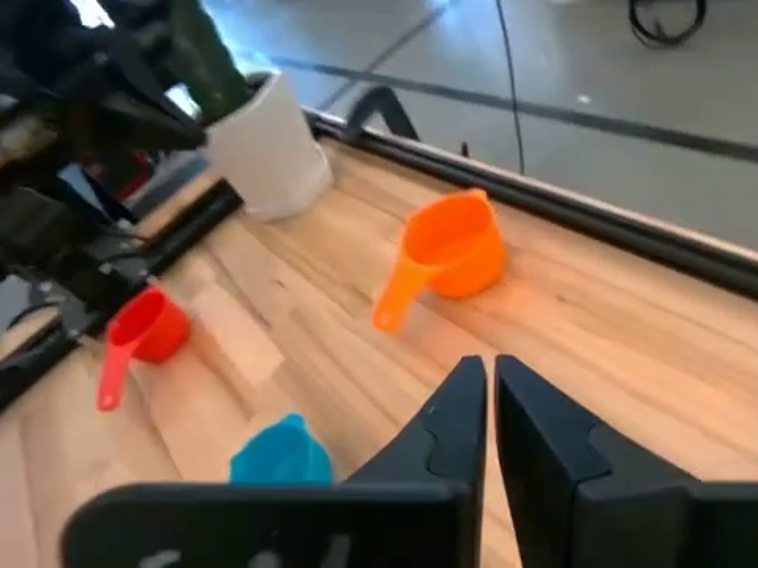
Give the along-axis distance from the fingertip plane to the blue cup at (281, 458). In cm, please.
22.9 cm along the approach axis.
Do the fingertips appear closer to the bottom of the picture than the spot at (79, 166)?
Yes.
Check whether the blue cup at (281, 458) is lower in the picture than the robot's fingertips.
Yes.
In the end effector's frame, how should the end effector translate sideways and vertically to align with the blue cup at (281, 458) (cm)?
Go 13.7 cm left and 21.2 cm down.
